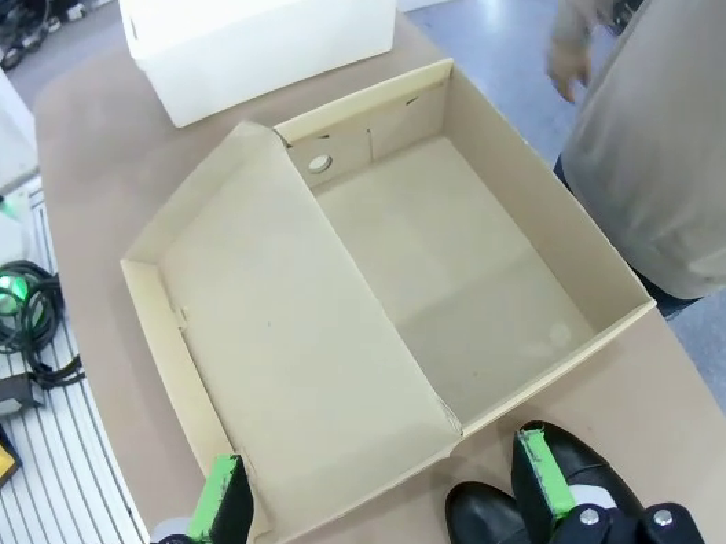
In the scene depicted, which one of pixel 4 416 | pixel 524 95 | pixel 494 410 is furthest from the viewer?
pixel 524 95

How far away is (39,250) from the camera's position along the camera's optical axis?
723mm

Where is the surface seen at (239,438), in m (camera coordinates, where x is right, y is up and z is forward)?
(-0.122, -0.162, 0.461)

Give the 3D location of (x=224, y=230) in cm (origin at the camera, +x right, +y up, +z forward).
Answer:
(-14.0, 4.3, 49.2)

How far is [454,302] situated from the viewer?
0.52 metres

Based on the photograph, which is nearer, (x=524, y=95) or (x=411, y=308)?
(x=411, y=308)

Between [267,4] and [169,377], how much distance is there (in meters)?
0.43

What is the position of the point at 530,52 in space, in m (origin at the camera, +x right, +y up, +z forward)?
(0.764, 1.026, 2.079)

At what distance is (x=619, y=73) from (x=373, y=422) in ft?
1.74

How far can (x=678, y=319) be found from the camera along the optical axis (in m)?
1.40

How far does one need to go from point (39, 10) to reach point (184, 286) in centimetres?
320.4

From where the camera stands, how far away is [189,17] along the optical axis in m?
0.59

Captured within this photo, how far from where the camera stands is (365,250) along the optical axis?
21.45 inches

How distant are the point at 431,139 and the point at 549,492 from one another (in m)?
0.55

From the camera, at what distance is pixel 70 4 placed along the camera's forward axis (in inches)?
97.47

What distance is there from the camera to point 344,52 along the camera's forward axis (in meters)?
0.65

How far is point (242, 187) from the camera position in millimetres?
481

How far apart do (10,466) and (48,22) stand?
3122 millimetres

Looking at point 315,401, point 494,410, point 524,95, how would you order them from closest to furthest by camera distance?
point 494,410
point 315,401
point 524,95

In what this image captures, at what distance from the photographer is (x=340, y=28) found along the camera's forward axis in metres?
0.60

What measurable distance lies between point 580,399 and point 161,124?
24.97 inches

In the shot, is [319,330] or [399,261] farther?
[399,261]
